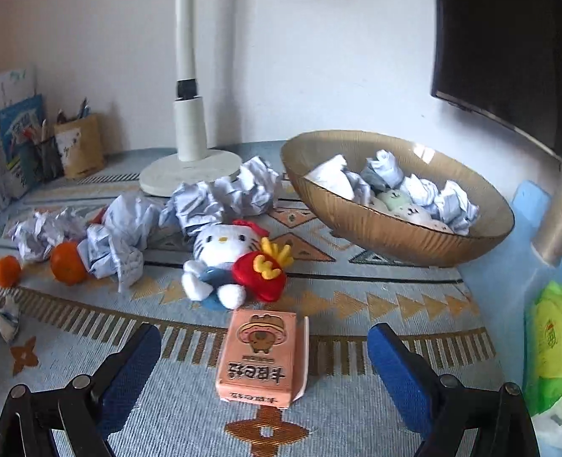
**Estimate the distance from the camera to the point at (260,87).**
That's 15.5 inches.

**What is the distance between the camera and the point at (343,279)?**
About 8.3 inches from the camera.

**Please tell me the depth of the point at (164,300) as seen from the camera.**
7.1 inches, roughly.

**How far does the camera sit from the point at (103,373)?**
About 2.3 inches.

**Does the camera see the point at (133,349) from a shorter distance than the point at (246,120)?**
yep

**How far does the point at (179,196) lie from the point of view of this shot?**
Looks like 8.7 inches.

